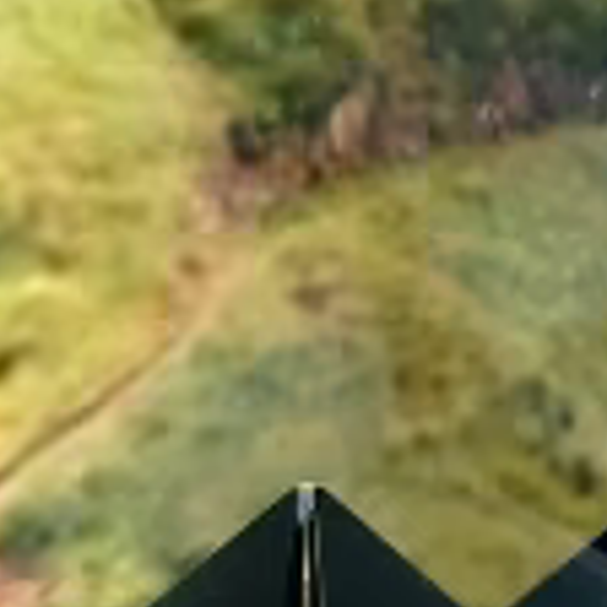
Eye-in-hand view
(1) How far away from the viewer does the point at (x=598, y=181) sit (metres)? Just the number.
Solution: 0.486
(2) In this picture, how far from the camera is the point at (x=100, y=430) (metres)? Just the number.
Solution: 0.362
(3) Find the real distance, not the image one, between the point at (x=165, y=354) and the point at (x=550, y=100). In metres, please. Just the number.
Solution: 0.179
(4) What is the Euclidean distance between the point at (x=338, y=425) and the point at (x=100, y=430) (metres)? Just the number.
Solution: 0.088
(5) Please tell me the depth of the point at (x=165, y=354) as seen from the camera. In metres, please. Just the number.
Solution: 0.372
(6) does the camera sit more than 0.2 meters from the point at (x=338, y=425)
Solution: Yes.
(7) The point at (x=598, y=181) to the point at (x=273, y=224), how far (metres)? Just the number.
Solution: 0.154
